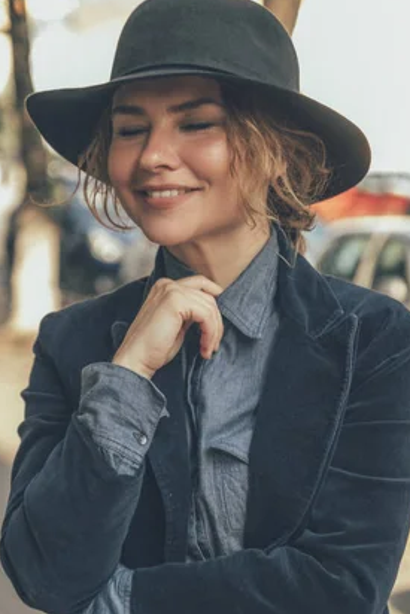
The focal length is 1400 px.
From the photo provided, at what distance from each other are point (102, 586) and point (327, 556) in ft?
0.95

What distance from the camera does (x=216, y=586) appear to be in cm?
175

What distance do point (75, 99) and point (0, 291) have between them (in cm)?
1991

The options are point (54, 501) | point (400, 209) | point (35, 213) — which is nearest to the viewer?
point (54, 501)

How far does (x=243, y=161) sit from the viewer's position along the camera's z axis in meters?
1.86

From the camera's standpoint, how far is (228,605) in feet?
5.75

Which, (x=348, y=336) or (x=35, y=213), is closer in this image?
(x=348, y=336)

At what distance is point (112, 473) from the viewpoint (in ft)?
5.55

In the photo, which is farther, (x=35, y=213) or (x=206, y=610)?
(x=35, y=213)

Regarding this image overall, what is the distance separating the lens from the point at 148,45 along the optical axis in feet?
5.95

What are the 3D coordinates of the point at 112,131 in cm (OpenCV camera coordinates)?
(-13, -25, 198)

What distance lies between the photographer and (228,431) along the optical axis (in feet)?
6.03

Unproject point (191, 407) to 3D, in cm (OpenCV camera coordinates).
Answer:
(-2, 13, 186)

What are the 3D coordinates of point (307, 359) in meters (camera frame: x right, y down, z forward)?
(0.13, 0.07, 1.83)

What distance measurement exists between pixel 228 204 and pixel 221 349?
198 millimetres

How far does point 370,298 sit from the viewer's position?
1893 millimetres

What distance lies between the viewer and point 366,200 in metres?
24.8

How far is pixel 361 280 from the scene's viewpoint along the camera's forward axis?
10767 millimetres

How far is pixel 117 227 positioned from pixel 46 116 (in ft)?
0.76

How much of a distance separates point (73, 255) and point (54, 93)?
17.0 m

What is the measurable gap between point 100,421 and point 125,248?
17.0 metres

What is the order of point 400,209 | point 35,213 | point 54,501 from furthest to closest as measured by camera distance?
point 400,209 > point 35,213 > point 54,501
